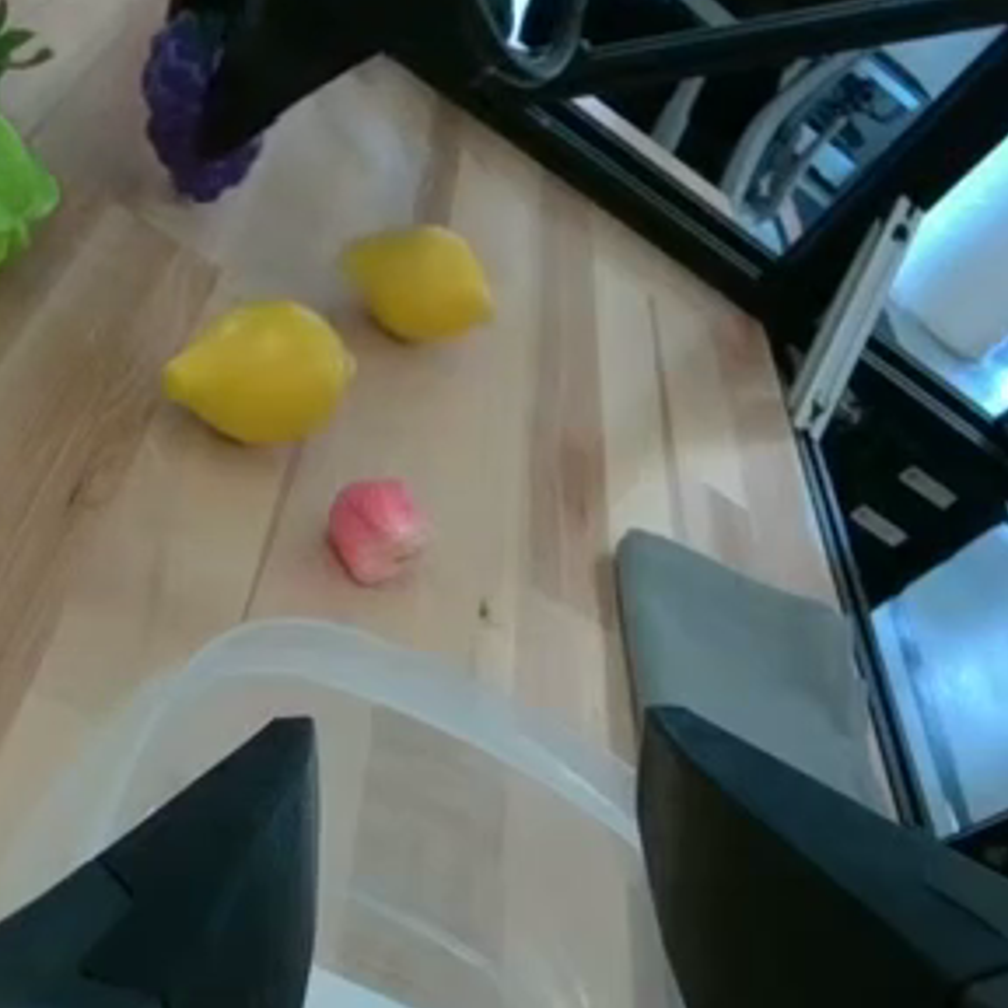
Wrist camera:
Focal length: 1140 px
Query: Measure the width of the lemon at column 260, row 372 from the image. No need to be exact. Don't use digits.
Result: Five centimetres
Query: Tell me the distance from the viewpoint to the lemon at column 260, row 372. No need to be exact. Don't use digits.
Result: Thirty-two centimetres
